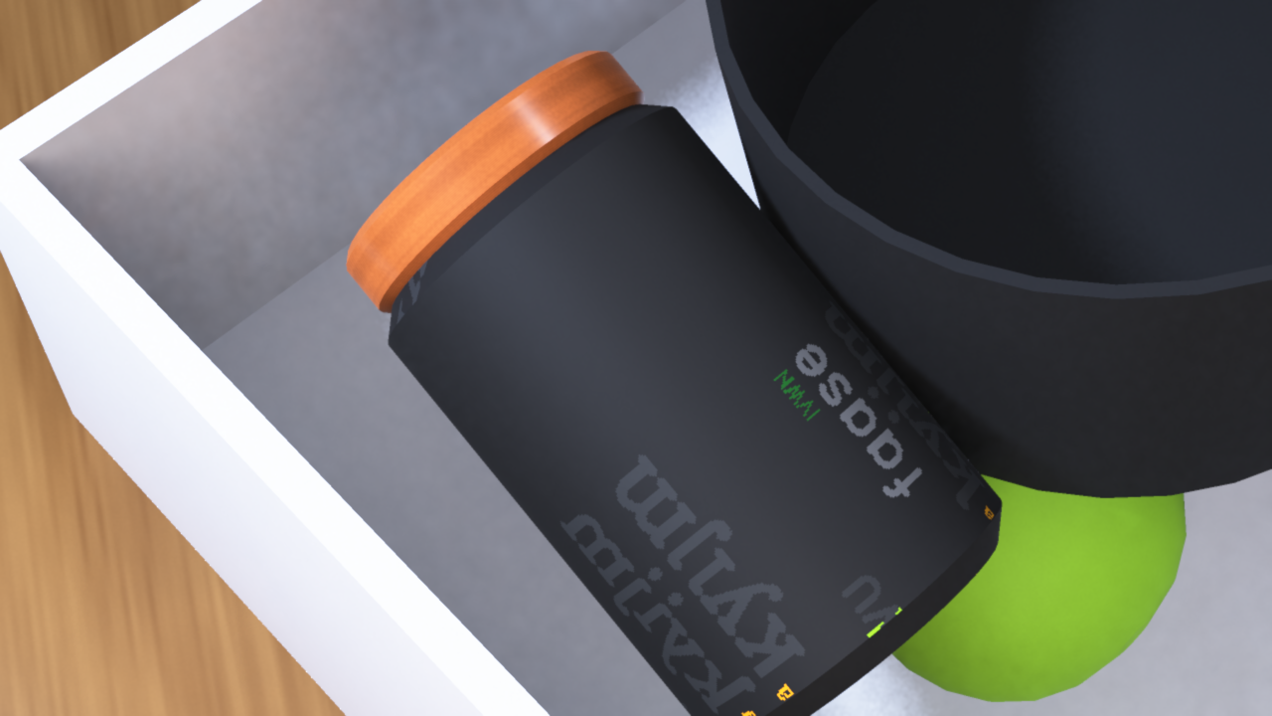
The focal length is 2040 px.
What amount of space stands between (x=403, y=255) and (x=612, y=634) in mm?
154

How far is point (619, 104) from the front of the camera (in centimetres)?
42.0

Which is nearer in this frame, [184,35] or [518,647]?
[184,35]

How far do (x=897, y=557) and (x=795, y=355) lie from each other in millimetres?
44

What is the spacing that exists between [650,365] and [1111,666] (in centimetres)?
19.3

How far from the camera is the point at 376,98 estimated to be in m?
0.55

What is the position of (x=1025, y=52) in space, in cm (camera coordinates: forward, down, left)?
(50.9, -7.6, -9.7)

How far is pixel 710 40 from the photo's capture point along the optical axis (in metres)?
0.63

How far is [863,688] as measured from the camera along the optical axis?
523 millimetres

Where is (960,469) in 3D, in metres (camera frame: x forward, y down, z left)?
(0.418, 0.023, -0.066)

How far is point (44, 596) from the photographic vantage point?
53.3cm

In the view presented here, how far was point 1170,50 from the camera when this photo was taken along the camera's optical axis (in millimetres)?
502

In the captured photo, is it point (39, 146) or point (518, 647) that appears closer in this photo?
point (39, 146)

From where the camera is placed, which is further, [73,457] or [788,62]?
[73,457]

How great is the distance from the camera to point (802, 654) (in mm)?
397

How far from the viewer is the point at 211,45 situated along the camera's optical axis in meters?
0.48

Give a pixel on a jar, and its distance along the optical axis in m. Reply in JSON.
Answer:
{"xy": [673, 395], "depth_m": 0.398}

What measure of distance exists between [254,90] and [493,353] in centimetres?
13.5
